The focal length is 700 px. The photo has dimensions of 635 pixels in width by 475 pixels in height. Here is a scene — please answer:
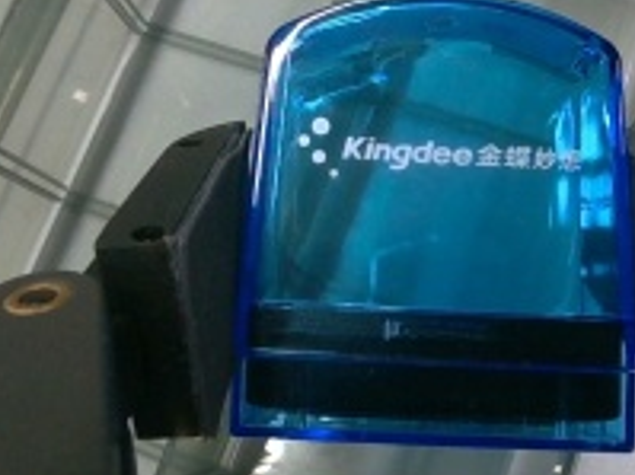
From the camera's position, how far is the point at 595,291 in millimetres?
88

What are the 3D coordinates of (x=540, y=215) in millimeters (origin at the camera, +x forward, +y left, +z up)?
(90, -30, 3)

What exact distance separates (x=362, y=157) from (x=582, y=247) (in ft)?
0.104

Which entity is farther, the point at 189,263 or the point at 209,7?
the point at 209,7

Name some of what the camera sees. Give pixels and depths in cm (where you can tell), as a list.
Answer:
- translucent blue box (438, 231): 9.1 cm
- clear compartment case (71, 68)

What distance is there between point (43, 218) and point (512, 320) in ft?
0.436

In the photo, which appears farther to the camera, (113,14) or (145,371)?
(113,14)

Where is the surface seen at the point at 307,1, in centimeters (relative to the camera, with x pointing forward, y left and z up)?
(18.4, 0.2, 6.2)

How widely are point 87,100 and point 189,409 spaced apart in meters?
0.126

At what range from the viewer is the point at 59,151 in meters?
0.184

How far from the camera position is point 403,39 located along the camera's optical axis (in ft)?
0.318

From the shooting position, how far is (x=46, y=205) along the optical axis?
0.181m

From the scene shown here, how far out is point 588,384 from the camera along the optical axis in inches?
3.38

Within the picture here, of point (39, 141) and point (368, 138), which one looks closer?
point (368, 138)

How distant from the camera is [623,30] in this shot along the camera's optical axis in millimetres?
167

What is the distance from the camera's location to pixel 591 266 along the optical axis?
3.47 inches

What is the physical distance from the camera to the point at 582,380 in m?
0.086

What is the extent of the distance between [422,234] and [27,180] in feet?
0.415
